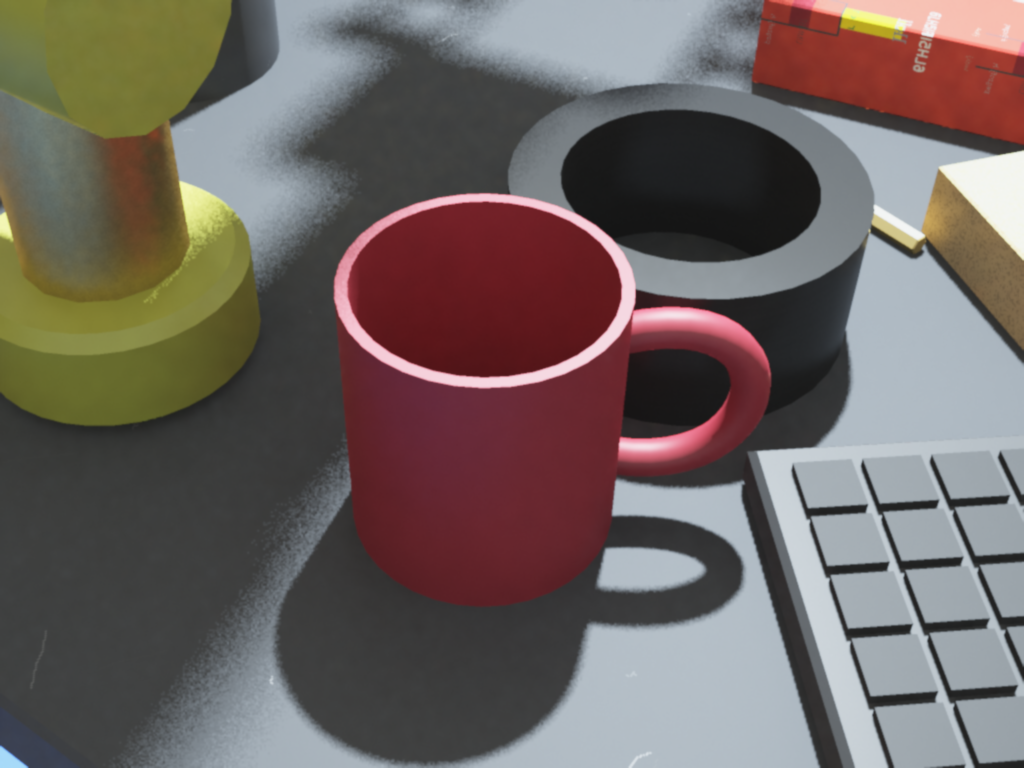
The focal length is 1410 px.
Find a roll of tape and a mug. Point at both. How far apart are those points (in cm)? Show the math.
Roll of tape: at (723, 195), depth ≈ 45.7 cm
Mug: at (512, 445), depth ≈ 31.8 cm
Gap across the image ≈ 10.2 cm
Depth gap = 45.7 - 31.8 = 13.9 cm
Distance = √(gap across the image² + depth gap²) = √(10.2² + 13.9²) = 17.2 cm
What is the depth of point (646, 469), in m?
0.367
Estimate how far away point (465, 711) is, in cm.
33.6
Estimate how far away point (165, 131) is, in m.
0.375
